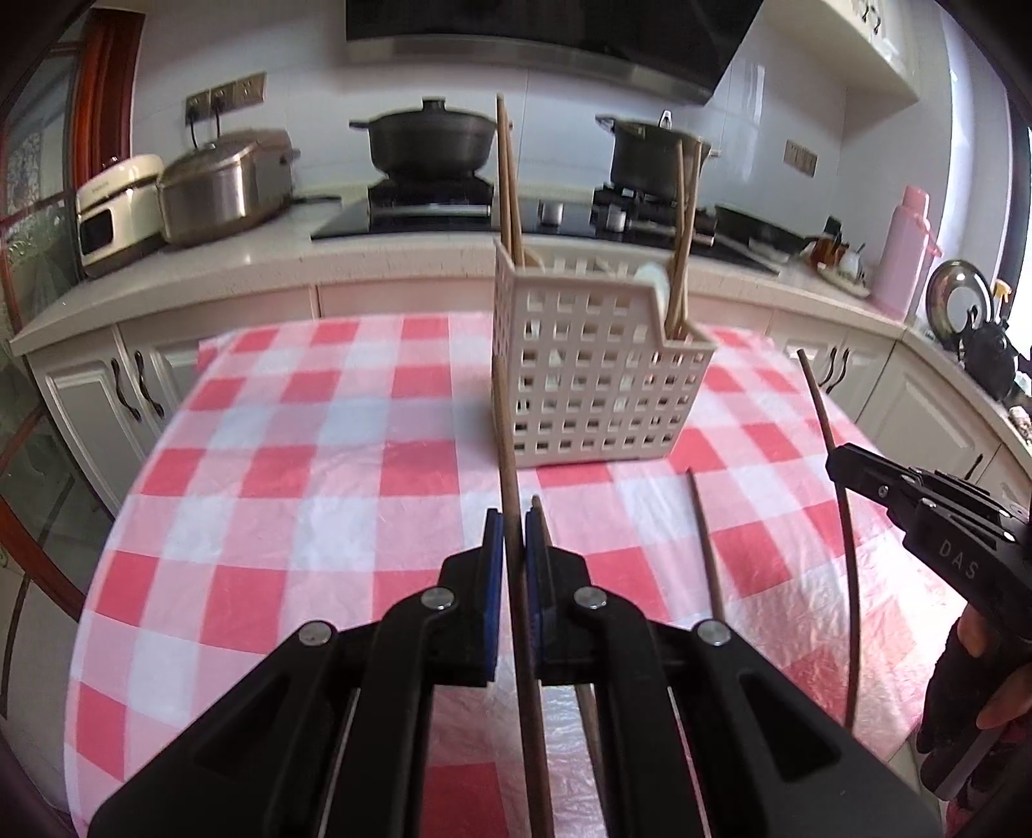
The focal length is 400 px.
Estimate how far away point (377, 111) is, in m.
0.709
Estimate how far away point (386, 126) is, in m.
0.496
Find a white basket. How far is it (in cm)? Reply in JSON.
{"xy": [600, 385], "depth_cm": 25.3}
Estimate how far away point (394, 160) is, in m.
0.543
